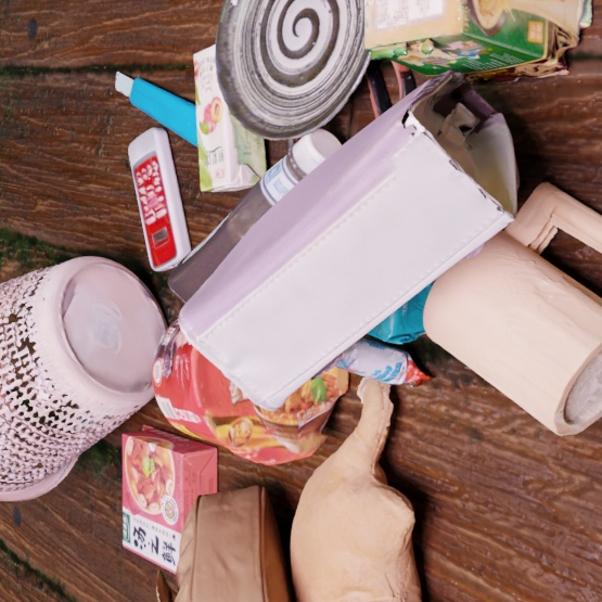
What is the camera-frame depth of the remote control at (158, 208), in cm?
96.4
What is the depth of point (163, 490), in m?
0.926
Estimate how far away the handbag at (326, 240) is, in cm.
60.2
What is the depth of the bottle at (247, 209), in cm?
80.4
